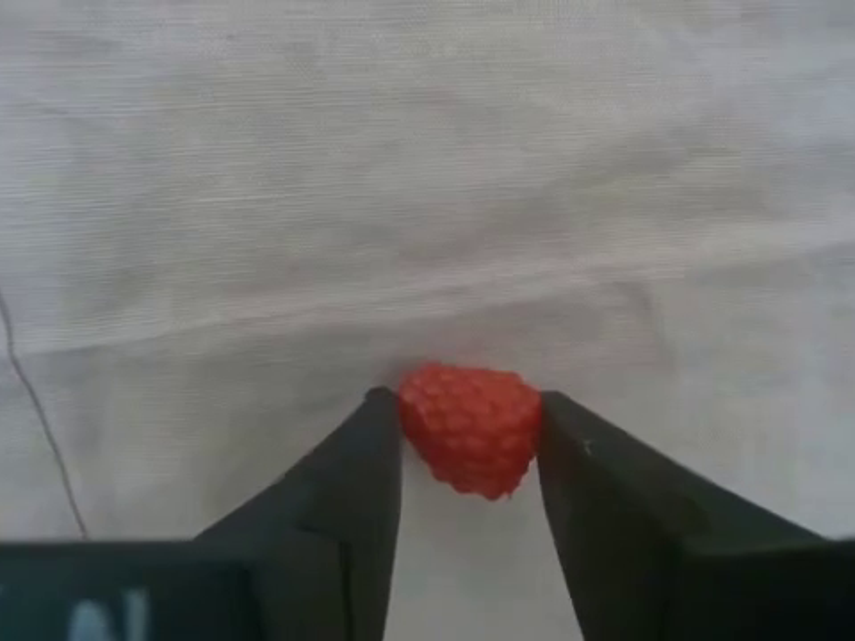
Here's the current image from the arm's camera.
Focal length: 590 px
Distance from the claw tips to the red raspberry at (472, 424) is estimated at 0.6 inches.
